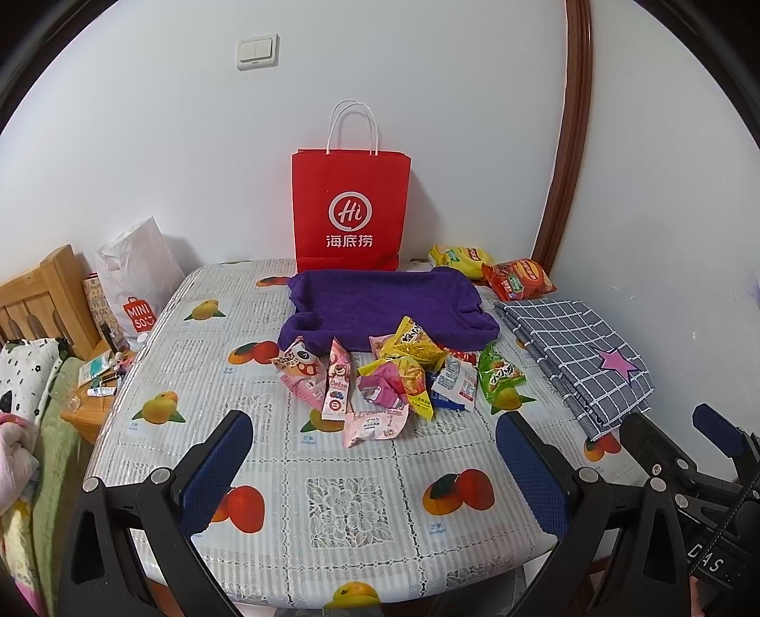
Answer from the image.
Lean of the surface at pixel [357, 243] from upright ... 4°
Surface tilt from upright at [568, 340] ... 85°
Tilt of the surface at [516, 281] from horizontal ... 29°
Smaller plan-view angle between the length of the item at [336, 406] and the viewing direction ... 2°
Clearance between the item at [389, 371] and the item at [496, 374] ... 121 mm
